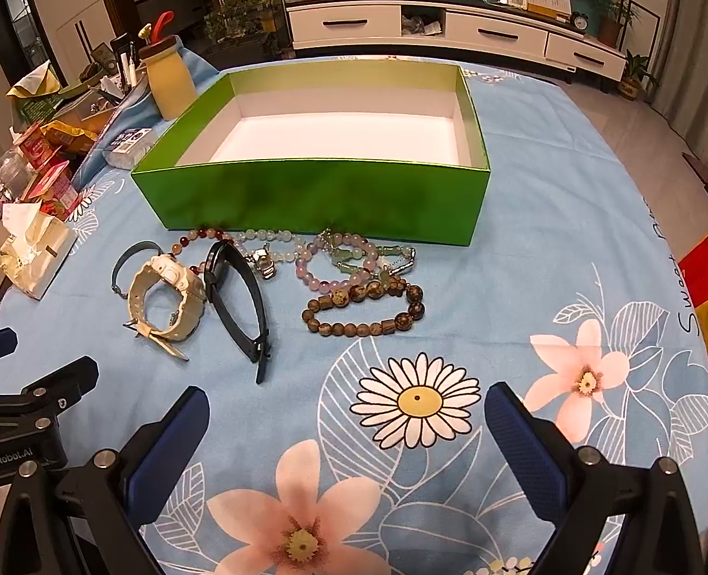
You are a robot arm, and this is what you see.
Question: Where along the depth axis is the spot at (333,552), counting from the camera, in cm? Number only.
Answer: 13.9

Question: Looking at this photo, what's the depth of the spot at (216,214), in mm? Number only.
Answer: 253

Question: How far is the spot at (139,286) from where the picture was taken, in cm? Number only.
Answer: 22.3

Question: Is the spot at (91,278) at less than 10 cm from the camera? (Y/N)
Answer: N.

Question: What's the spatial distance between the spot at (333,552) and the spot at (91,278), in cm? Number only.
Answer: 32.1

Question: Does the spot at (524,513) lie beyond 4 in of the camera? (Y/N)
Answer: Y.

